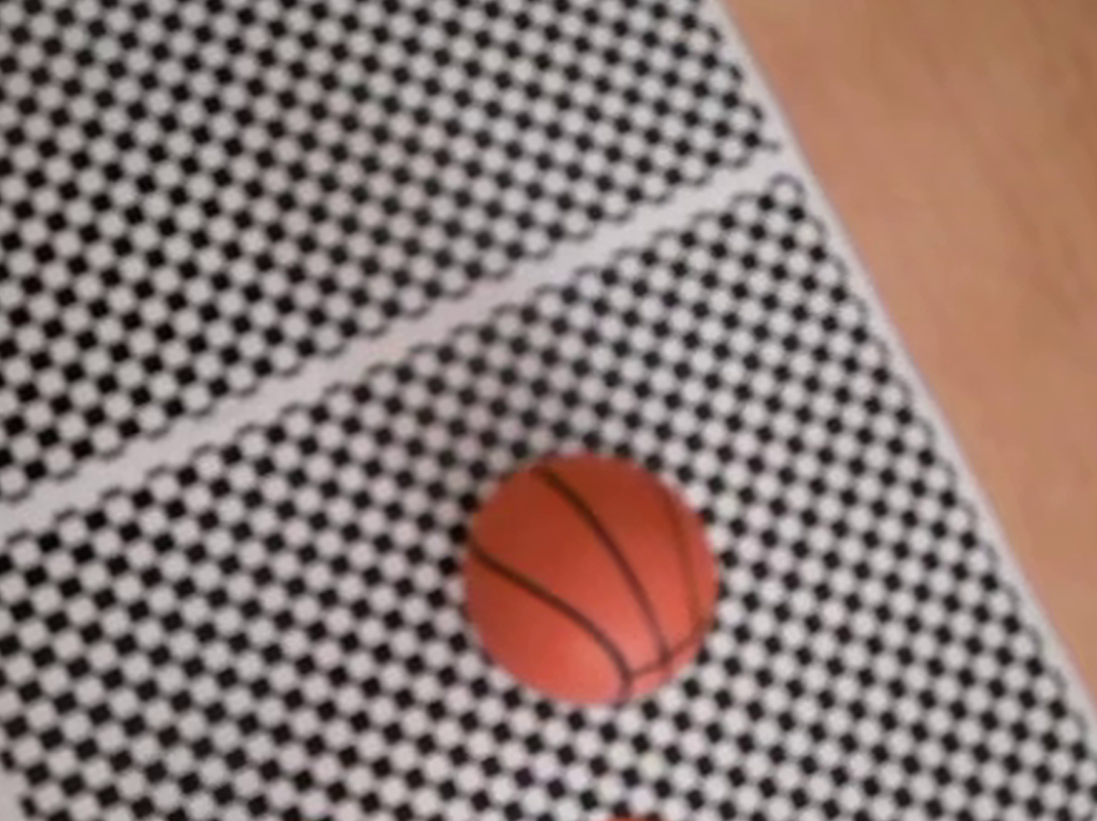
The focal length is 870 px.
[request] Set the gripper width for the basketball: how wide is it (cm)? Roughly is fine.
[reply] approx. 6cm
